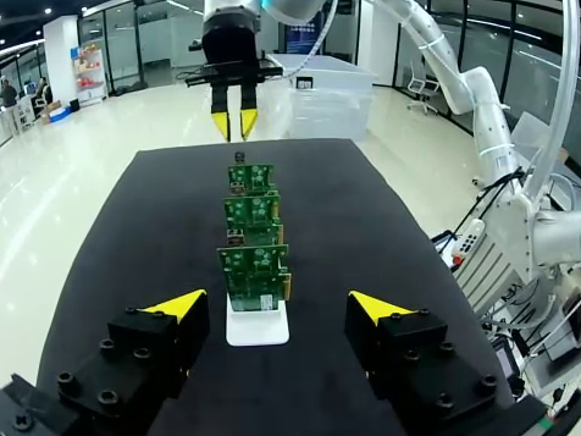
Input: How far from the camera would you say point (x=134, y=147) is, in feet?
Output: 8.2 ft.
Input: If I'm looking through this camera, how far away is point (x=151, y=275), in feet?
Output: 1.2 ft.
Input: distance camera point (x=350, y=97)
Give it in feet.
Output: 7.6 ft.
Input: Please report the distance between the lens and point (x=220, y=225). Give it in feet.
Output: 1.5 ft.
